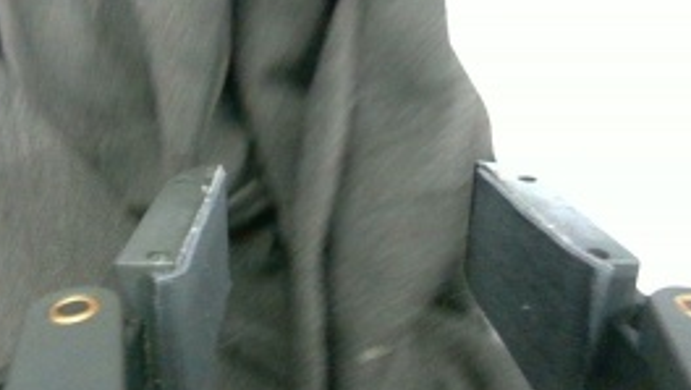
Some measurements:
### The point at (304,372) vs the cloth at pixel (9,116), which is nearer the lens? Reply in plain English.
The nearer to the camera, of the point at (304,372) and the cloth at pixel (9,116), is the point at (304,372).

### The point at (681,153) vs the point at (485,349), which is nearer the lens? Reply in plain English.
The nearer to the camera, of the point at (681,153) and the point at (485,349), is the point at (485,349).

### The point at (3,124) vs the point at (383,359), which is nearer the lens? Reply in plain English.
The nearer to the camera, of the point at (3,124) and the point at (383,359), is the point at (383,359).

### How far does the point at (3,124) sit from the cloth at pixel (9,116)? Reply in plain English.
The straight-line distance between the cloth at pixel (9,116) and the point at (3,124) is 3 millimetres.

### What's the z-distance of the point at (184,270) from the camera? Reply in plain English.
The distance from the camera to the point at (184,270) is 74 millimetres.

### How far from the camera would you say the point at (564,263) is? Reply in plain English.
The depth of the point at (564,263) is 82 millimetres.

